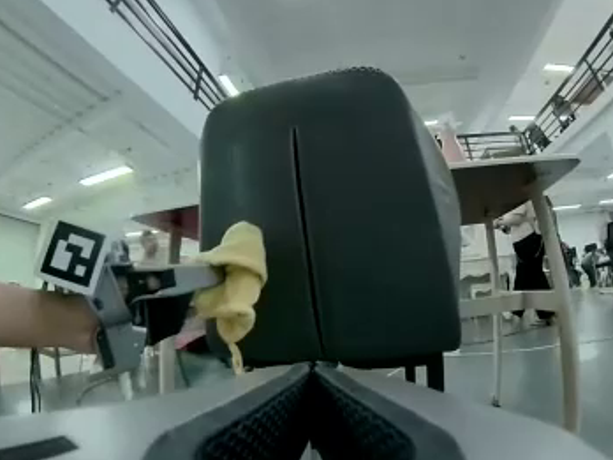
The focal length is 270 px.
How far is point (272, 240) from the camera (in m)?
0.364
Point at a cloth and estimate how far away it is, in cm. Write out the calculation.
Position in the image: (236, 275)
Endpoints: (192, 298), (258, 298)
Size in pixels = 258 - 192 = 66 px
True size ≈ 7.8 cm
Distance from the camera = focal length · true size / size in pixels = 270 · 7.8 / 66 = 31.9 cm
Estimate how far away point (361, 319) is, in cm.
34.0
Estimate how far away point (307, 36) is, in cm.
518.1
